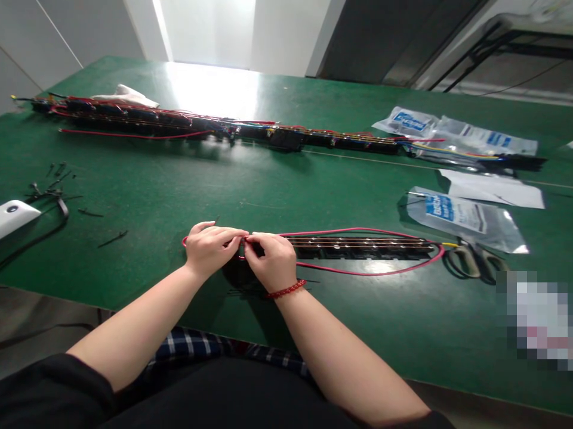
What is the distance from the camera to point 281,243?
0.33 meters

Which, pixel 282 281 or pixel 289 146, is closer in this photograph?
pixel 282 281

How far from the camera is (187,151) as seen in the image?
507 mm

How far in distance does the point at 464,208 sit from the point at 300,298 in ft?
1.56

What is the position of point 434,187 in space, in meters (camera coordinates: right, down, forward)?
(0.368, -0.095, 0.609)

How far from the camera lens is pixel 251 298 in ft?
1.09

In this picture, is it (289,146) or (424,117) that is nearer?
(289,146)

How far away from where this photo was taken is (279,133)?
0.56 m

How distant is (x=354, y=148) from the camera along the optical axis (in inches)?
25.42

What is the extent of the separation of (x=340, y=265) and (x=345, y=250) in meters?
0.04

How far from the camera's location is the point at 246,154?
0.55 meters

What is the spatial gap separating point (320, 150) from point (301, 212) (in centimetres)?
30.1

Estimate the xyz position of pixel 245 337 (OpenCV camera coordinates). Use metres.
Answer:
(-0.066, 0.261, 0.299)

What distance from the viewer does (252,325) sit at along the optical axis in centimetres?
31.1

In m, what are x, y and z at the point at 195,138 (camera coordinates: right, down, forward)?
(-0.278, -0.318, 0.542)

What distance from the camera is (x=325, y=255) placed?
0.41 m

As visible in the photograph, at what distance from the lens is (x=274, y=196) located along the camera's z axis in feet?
1.55

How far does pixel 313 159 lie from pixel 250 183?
0.723 ft

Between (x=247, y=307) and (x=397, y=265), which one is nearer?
(x=247, y=307)

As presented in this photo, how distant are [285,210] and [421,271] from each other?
0.30 m

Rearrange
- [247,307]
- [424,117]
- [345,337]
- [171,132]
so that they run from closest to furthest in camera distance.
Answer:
1. [345,337]
2. [247,307]
3. [171,132]
4. [424,117]

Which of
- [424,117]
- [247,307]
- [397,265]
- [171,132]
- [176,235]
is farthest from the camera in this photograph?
[424,117]

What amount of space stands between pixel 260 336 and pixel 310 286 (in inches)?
5.24
